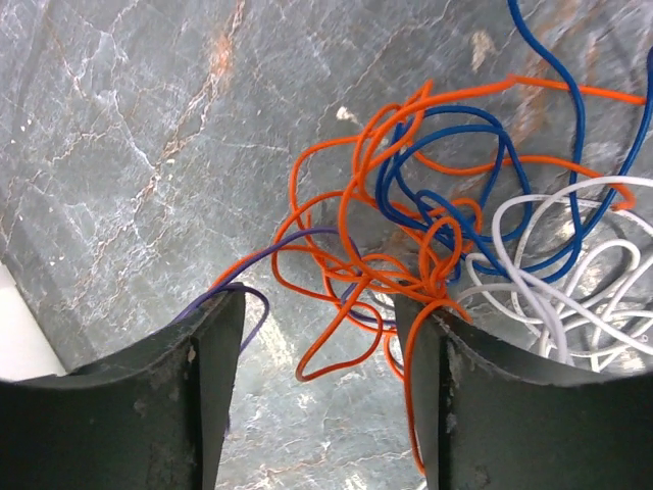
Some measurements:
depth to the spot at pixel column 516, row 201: 0.13 metres.
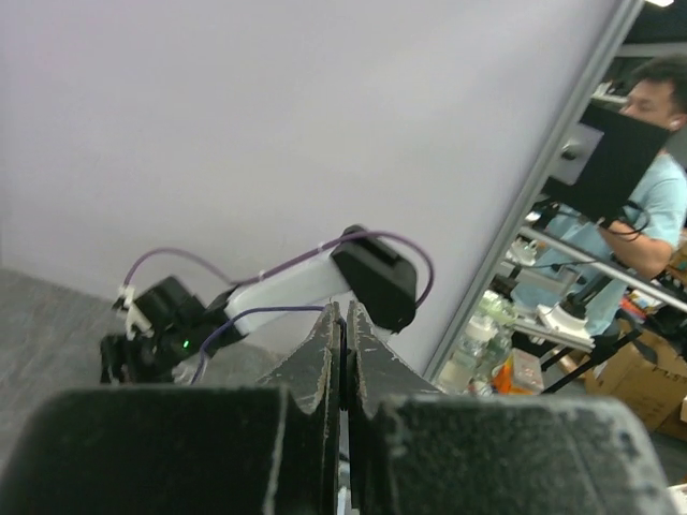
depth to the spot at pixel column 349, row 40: 0.70 metres.
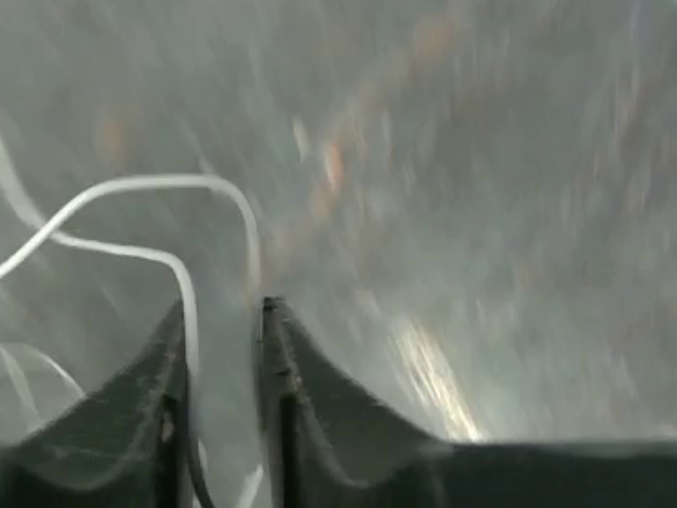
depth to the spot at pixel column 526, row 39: 0.35 metres.
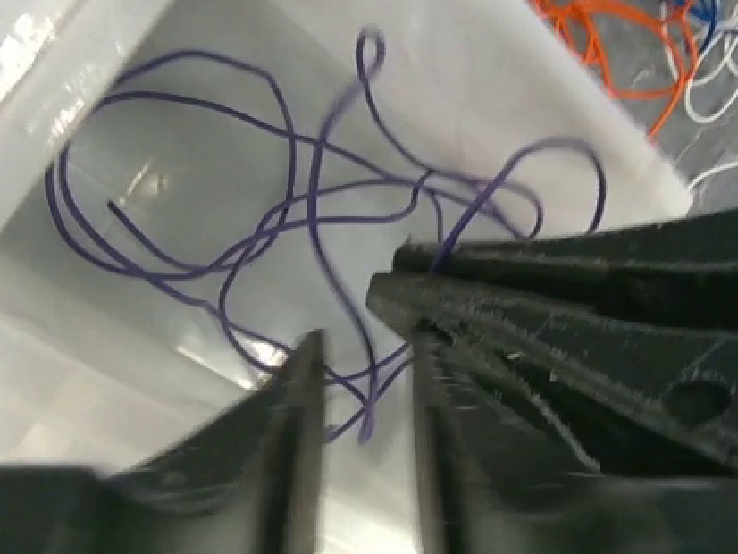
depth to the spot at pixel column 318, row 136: 0.21 metres.
